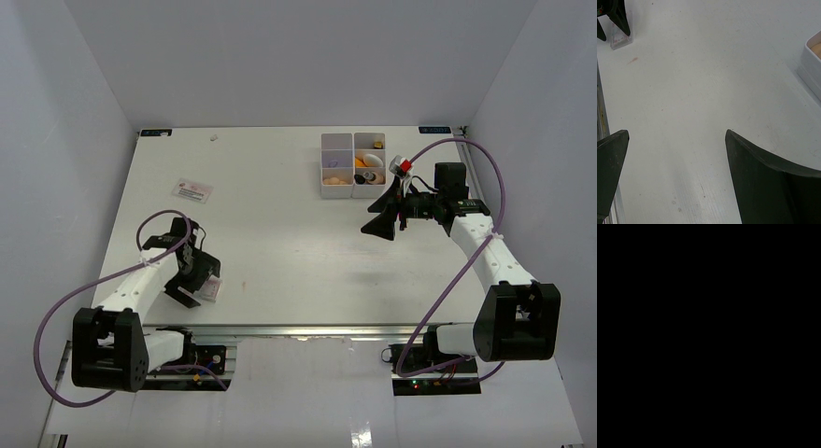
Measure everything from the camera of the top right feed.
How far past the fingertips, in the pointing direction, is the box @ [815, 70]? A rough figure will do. 13 cm
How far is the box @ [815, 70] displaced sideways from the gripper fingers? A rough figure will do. right by 19 cm
